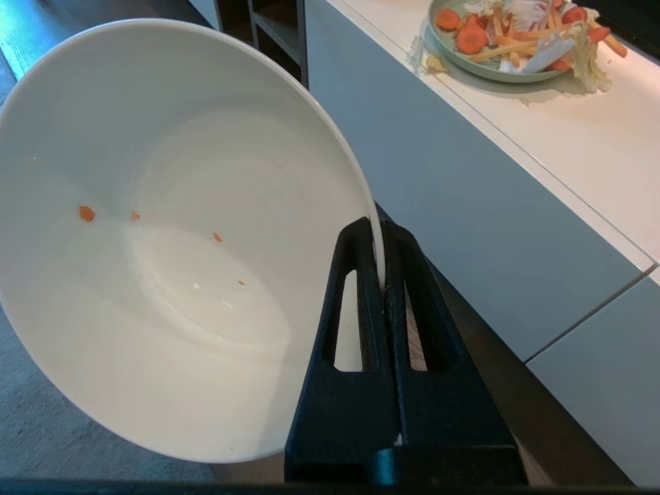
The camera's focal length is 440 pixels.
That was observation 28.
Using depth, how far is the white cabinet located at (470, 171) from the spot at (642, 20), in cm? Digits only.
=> 30.3
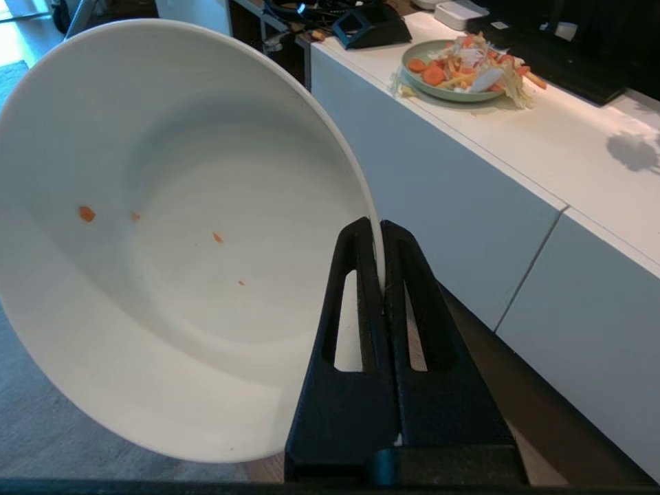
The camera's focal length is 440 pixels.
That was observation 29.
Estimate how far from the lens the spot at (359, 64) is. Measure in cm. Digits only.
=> 79.9
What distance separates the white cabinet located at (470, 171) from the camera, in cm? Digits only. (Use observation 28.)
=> 52.9
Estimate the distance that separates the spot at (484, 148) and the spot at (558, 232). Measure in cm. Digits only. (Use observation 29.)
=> 15.8
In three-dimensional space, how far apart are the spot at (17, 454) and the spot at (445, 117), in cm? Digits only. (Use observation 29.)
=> 87.7
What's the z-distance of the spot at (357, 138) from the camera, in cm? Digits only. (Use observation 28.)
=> 73.7
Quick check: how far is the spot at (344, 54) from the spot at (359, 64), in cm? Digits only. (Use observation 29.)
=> 4.7
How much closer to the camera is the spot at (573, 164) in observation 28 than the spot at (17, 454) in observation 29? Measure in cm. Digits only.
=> 27.8
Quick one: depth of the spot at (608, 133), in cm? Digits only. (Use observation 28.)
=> 47.7
